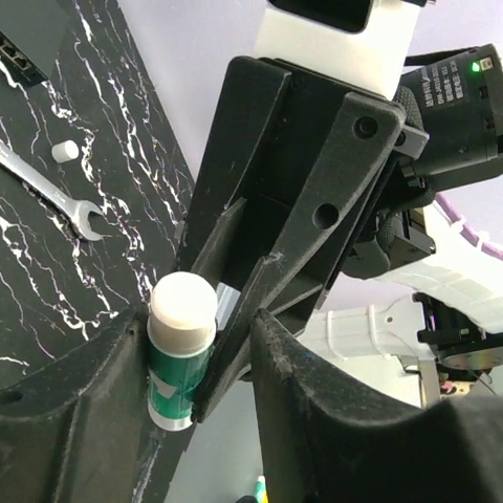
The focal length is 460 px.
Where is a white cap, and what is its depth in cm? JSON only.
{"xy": [184, 296], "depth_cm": 11.8}
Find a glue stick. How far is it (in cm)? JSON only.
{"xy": [181, 329], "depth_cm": 11.6}
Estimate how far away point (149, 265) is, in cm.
63.2
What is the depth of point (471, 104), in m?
0.209
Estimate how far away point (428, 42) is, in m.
0.601
